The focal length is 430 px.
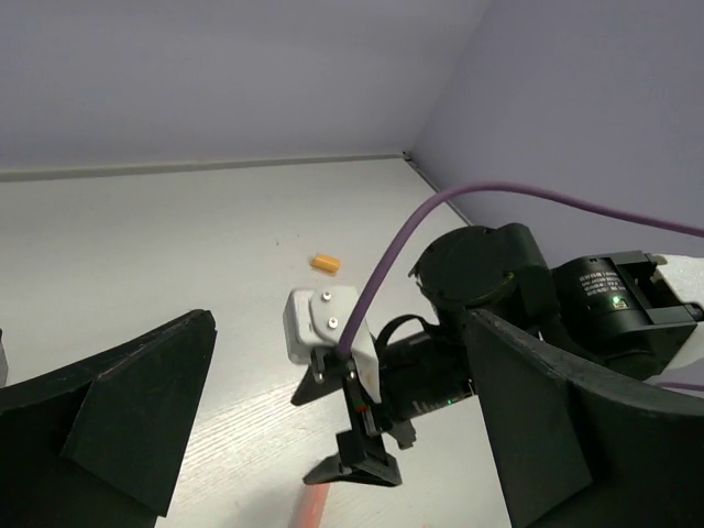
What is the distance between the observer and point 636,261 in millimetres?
281

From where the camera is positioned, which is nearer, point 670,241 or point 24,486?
point 24,486

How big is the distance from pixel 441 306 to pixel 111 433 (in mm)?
183

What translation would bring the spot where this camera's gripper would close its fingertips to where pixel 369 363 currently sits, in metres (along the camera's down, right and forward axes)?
(0.038, 0.014, 0.100)

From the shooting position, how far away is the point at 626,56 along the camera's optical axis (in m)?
0.71

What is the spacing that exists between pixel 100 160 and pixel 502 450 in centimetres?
74.3

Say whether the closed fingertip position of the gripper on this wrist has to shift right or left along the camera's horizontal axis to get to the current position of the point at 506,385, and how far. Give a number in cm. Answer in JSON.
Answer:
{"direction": "right", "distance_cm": 4.5}

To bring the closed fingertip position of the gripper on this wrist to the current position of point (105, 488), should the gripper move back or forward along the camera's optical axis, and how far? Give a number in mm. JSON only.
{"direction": "back", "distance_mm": 62}

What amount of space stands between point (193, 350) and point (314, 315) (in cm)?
11.3

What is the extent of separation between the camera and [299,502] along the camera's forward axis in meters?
0.44

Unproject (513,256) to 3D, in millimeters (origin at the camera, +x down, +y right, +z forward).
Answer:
(-7, 87, 236)

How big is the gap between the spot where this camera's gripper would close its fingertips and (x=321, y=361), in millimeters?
94

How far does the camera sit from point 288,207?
0.75 metres

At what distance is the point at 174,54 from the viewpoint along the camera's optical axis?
61.3 centimetres

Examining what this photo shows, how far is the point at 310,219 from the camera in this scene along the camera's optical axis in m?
0.75

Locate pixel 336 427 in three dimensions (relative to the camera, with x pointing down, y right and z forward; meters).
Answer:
(0.186, -0.023, 0.509)

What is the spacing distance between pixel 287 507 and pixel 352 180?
2.062 feet

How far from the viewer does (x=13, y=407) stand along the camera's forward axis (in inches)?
2.63

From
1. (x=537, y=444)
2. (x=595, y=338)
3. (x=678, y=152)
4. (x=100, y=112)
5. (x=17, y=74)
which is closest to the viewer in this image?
(x=537, y=444)

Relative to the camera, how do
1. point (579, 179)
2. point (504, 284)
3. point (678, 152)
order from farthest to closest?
point (579, 179), point (678, 152), point (504, 284)

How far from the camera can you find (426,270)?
25.5 centimetres

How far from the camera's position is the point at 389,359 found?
30.4 centimetres

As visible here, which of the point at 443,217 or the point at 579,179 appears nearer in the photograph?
the point at 579,179

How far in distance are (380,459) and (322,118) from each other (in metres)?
0.74

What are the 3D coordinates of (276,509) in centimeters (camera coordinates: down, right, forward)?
(23.8, -7.8, 42.5)

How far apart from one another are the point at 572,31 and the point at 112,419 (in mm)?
929

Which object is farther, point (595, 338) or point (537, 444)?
point (595, 338)
